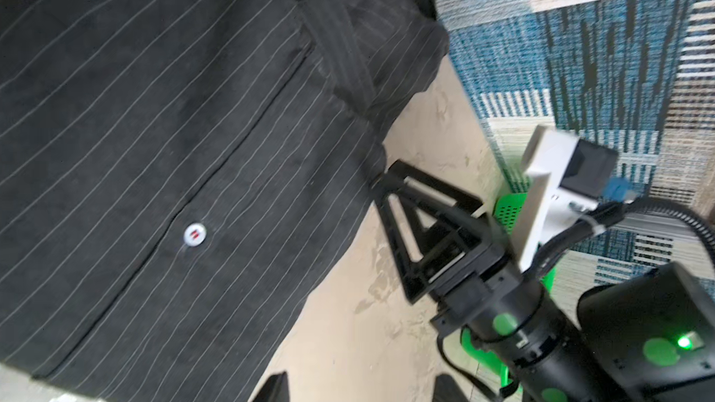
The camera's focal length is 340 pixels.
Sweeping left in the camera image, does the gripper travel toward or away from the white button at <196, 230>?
toward
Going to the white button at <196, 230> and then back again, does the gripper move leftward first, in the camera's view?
yes
